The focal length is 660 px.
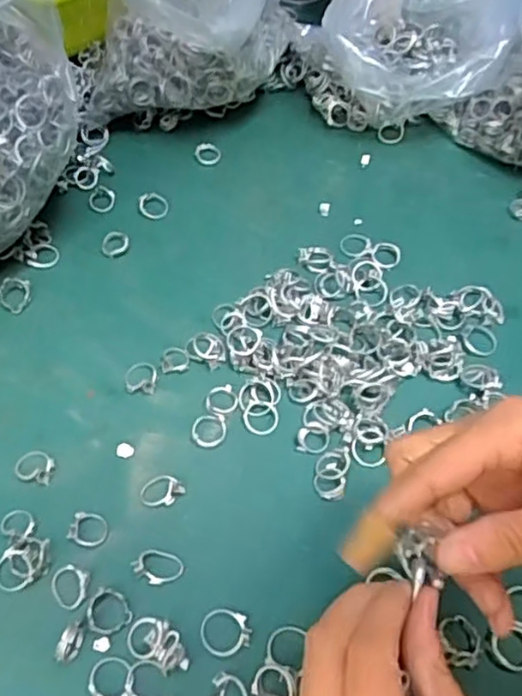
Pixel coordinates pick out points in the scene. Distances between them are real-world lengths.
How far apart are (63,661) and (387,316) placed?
0.939 feet

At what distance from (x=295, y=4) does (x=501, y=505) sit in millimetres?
578

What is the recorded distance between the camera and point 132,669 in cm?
32.4

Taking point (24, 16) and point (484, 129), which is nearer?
point (24, 16)

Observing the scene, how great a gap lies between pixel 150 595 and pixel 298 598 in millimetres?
78

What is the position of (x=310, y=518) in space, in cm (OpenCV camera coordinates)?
(2.7, 9.5, 37.5)

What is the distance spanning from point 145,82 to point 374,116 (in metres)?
0.19

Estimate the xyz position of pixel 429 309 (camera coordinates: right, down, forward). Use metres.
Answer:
(0.112, -0.026, 0.453)

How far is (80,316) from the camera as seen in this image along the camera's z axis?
446mm

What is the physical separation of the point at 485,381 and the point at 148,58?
0.34m

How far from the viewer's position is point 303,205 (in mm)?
516

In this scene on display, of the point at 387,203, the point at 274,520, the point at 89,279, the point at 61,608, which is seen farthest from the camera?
the point at 387,203

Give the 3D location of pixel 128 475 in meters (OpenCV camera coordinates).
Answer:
(-0.078, 0.074, 0.382)

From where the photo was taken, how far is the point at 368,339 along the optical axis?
44.0 cm

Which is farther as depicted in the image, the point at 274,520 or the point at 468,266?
the point at 468,266

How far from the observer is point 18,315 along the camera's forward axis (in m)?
0.44

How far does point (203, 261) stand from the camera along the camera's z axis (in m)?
0.48

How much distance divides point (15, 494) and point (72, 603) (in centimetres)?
7.3

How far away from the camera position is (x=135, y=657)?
1.078 ft

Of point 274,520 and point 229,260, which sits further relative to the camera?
point 229,260

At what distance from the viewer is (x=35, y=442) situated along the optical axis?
39.1 centimetres

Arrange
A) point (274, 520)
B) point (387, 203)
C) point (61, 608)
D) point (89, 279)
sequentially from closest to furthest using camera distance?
point (61, 608) → point (274, 520) → point (89, 279) → point (387, 203)

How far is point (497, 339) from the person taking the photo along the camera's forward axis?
1.471ft
